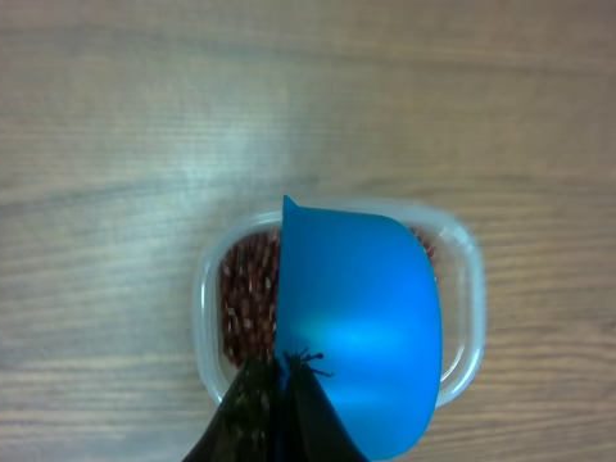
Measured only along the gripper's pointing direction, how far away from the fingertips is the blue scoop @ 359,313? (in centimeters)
1.9 cm
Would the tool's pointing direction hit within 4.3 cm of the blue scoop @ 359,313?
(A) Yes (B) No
A
